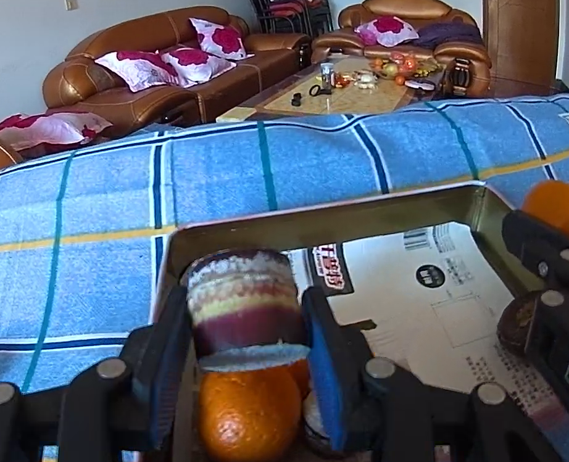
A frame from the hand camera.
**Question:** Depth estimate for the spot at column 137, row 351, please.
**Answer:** 8.2 centimeters

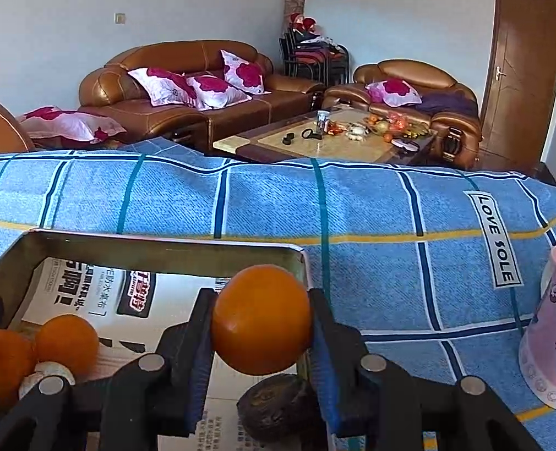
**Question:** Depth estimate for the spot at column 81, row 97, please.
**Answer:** 201.3 centimeters

